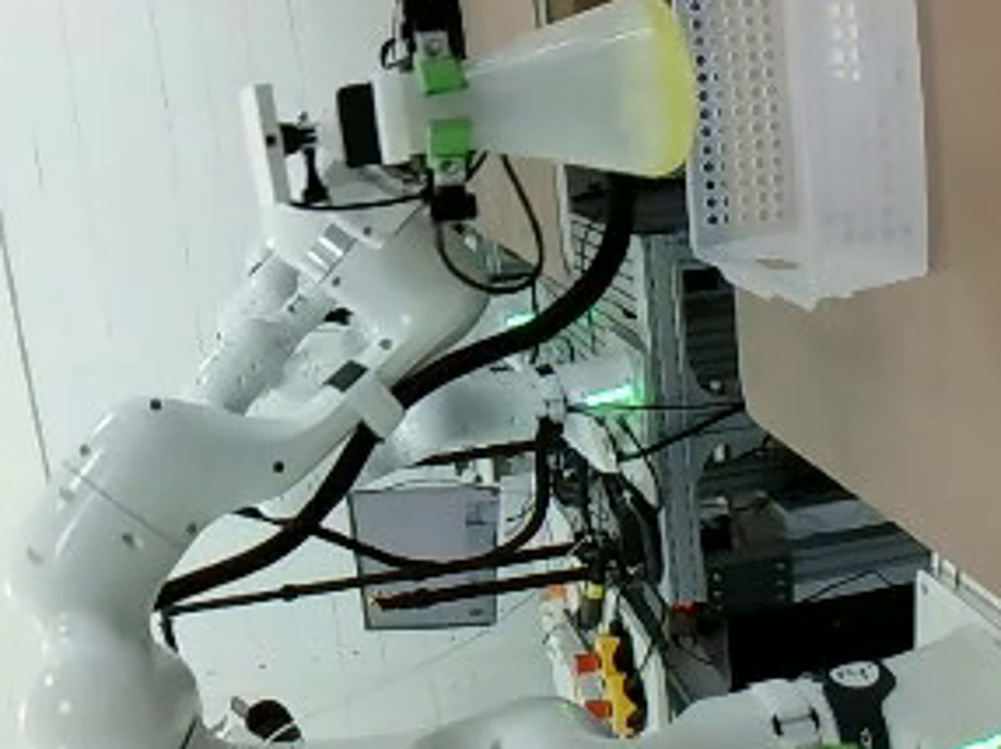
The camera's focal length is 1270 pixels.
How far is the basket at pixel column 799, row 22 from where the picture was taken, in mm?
597 mm
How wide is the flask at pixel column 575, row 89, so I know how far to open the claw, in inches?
3.2 in
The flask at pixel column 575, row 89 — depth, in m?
0.659 m
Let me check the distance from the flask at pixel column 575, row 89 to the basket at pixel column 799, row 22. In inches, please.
5.0 in
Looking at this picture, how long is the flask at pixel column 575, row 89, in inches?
4.7 in
